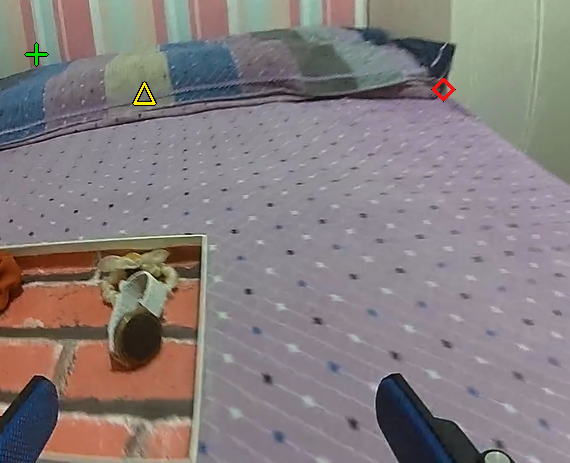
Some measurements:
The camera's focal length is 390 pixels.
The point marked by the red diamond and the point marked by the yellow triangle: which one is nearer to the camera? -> point marked by the yellow triangle
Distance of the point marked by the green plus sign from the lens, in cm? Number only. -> 121.7
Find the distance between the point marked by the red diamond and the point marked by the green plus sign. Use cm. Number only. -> 149.4
